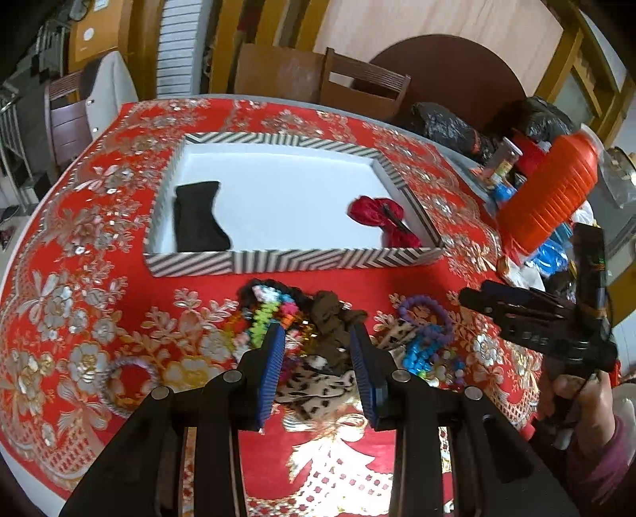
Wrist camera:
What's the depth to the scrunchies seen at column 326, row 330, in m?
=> The scrunchies seen at column 326, row 330 sits about 0.193 metres away.
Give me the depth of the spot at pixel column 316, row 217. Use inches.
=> Its depth is about 11.5 inches.
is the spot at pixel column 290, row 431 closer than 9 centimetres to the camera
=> no
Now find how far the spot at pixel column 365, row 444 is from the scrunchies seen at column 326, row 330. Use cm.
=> Looks like 10.6 centimetres.
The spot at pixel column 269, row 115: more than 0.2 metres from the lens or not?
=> yes
